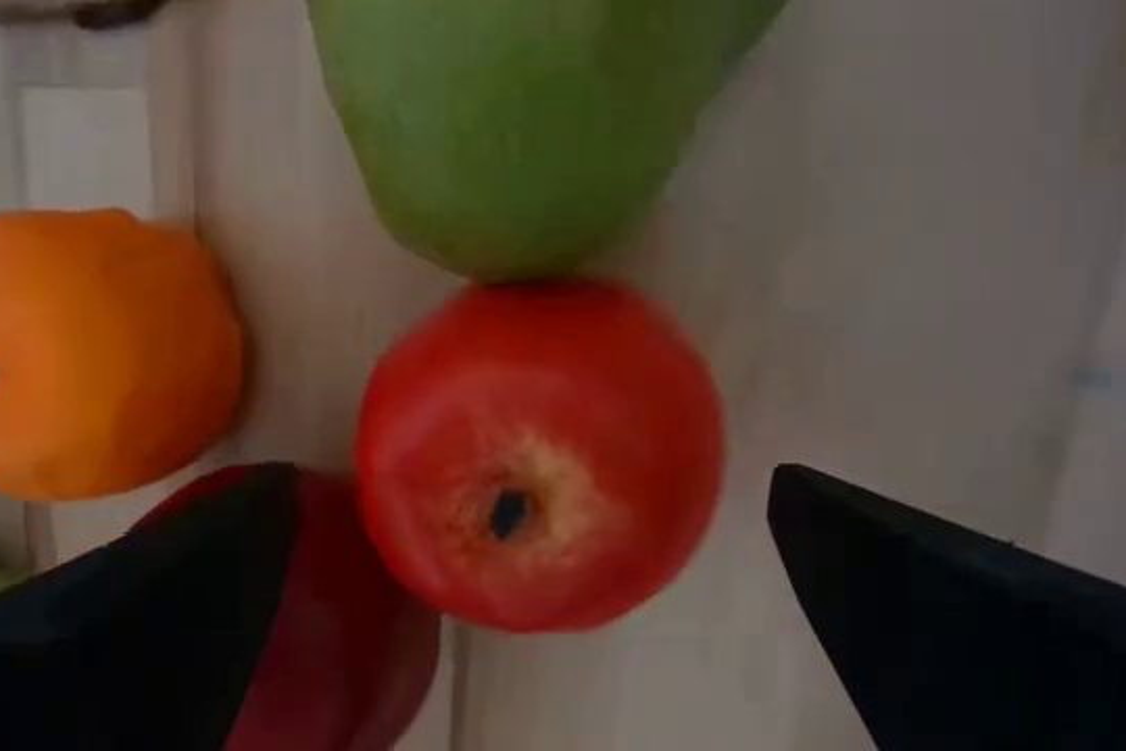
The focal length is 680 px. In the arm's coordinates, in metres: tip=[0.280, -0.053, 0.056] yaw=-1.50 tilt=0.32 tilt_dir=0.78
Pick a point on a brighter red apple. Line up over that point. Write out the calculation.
Brighter red apple: at (541, 447)
Going straight down, the gripper lands at: (545, 498)
Offset right in the image ≈ -0.001 m
Offset up in the image ≈ 0.009 m
Image right, in the arm's axes = (cos(yaw), sin(yaw)) = (cos(-1.50), sin(-1.50)) = (0.071, -0.997)
Image up, in the arm's axes = (-sin(yaw), cos(yaw)) = (0.997, 0.071)
Move = offset right × image right + offset up × image up = -0.001 × (0.071, -0.997) + 0.009 × (0.997, 0.071) = (0.009, 0.002) m
New position = tip + move = (0.280, -0.053) + (0.009, 0.002) = (0.289, -0.051) m
Length of the move = √(0.009² + 0.002²) = 0.009 m
Lined up to begin with (within 0.02 m)? 0.009 < 0.02, so yes
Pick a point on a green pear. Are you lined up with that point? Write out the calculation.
Green pear: at (520, 126)
Going straight down, the gripper lands at: (545, 498)
Offset right in the image ≈ -0.002 m
Offset up in the image ≈ 0.056 m
Image right, in the arm's axes = (cos(yaw), sin(yaw)) = (cos(-1.50), sin(-1.50)) = (0.071, -0.997)
Image up, in the arm's axes = (-sin(yaw), cos(yaw)) = (0.997, 0.071)
Move = offset right × image right + offset up × image up = -0.002 × (0.071, -0.997) + 0.056 × (0.997, 0.071) = (0.056, 0.006) m
New position = tip + move = (0.280, -0.053) + (0.056, 0.006) = (0.336, -0.047) m
Length of the move = √(0.056² + 0.006²) = 0.056 m
Lined up (within 0.02 m)? 0.056 ≥ 0.02, so no
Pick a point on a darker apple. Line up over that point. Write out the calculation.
Darker apple: at (343, 628)
Going straight down, the gripper lands at: (545, 498)
Offset right in the image ≈ -0.042 m
Offset up in the image ≈ -0.032 m
Image right, in the arm's axes = (cos(yaw), sin(yaw)) = (cos(-1.50), sin(-1.50)) = (0.071, -0.997)
Image up, in the arm's axes = (-sin(yaw), cos(yaw)) = (0.997, 0.071)
Move = offset right × image right + offset up × image up = -0.042 × (0.071, -0.997) + (-0.032) × (0.997, 0.071) = (-0.035, 0.040) m
New position = tip + move = (0.280, -0.053) + (-0.035, 0.040) = (0.245, -0.013) m
Length of the move = √((-0.035)² + 0.040²) = 0.053 m
Lined up to begin with (within 0.02 m)? 0.053 ≥ 0.02, so no
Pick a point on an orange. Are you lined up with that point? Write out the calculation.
Orange: at (71, 355)
Going straight down, the gripper lands at: (545, 498)
Offset right in the image ≈ -0.097 m
Offset up in the image ≈ 0.023 m
Image right, in the arm's axes = (cos(yaw), sin(yaw)) = (cos(-1.50), sin(-1.50)) = (0.071, -0.997)
Image up, in the arm's axes = (-sin(yaw), cos(yaw)) = (0.997, 0.071)
Move = offset right × image right + offset up × image up = -0.097 × (0.071, -0.997) + 0.023 × (0.997, 0.071) = (0.016, 0.098) m
New position = tip + move = (0.280, -0.053) + (0.016, 0.098) = (0.296, 0.045) m
Length of the move = √(0.016² + 0.098²) = 0.099 m
Lined up (within 0.02 m)? 0.099 ≥ 0.02, so no
